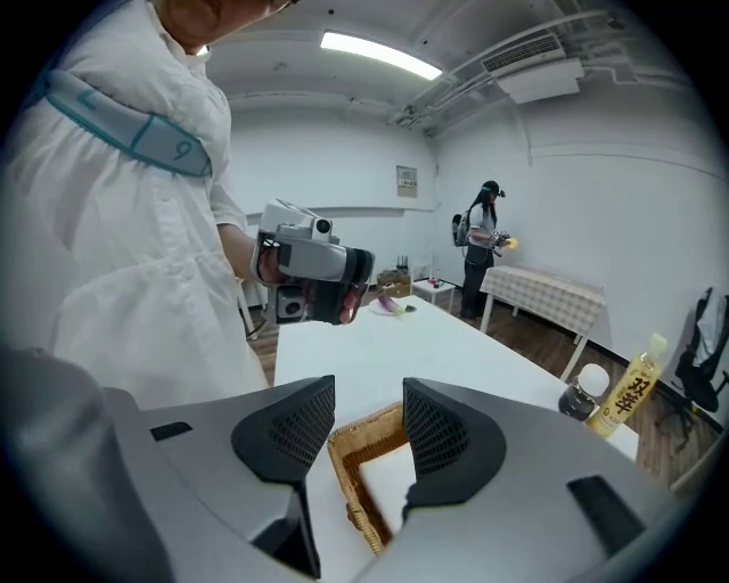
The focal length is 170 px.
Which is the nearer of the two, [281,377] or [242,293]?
[281,377]

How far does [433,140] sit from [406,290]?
290.1 centimetres

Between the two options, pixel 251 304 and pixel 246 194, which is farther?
pixel 251 304

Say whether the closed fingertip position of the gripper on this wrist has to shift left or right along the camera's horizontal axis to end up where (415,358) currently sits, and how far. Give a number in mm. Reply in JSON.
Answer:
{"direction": "right", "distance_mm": 135}

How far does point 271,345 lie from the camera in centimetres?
166.0

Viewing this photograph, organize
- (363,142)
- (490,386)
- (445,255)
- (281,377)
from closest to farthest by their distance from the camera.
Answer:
(490,386) < (281,377) < (363,142) < (445,255)

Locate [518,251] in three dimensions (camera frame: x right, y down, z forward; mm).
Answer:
(2040, -566, 1795)

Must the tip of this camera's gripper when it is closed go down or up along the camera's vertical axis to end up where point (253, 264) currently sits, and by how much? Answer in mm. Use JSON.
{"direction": "up", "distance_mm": 86}

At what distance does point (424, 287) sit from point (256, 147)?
2894 mm

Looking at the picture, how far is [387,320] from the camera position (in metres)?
0.596

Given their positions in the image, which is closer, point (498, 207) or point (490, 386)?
point (490, 386)

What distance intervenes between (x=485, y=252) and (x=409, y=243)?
151.3 centimetres

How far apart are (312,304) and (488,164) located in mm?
3047

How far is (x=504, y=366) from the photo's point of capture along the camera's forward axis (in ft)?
1.111

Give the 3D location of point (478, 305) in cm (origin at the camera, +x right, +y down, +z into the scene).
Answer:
(147.2, 15.6, 198.3)

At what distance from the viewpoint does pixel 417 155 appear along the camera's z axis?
246.3cm

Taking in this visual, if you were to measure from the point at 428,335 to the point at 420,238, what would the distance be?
9.567 feet

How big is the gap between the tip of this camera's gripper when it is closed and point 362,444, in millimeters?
204

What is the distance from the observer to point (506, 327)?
1.735 meters

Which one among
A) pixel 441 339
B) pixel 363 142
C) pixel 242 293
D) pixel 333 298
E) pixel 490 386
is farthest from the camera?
pixel 363 142

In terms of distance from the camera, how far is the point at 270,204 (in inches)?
6.63

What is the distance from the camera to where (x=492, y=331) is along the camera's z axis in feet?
5.554

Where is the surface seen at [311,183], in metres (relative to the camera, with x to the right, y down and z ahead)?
(-0.755, -1.556, 2.135)

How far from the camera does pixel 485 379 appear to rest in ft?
1.032

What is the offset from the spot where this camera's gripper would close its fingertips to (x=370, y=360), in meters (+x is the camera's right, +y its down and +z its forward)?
(0.022, 0.117, 0.315)

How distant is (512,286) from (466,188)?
77.09 inches

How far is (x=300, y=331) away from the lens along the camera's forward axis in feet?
1.827
